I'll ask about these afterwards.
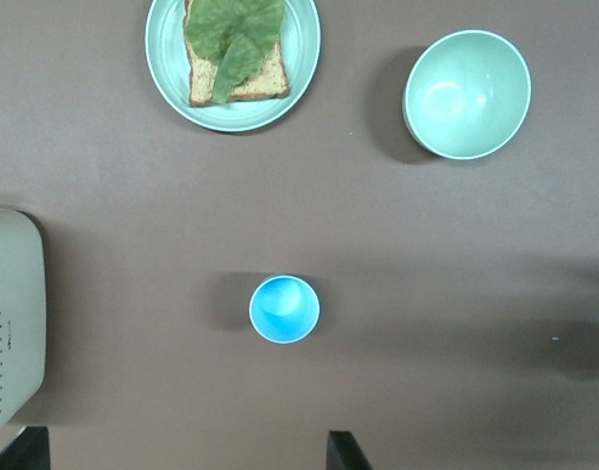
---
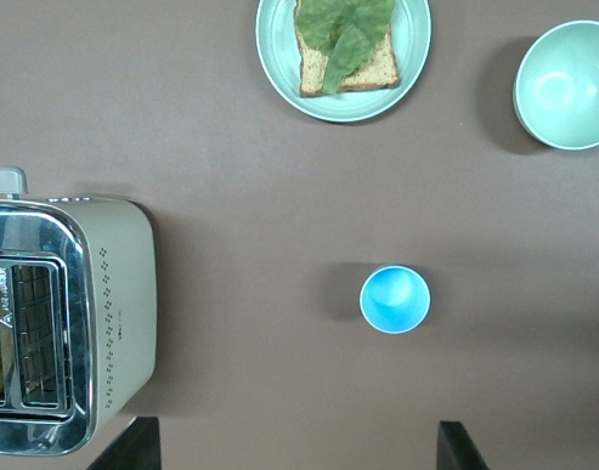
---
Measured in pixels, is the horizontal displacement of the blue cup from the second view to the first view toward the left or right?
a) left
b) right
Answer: a
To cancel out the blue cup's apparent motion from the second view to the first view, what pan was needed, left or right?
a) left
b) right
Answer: a
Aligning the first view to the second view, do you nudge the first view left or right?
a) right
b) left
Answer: a
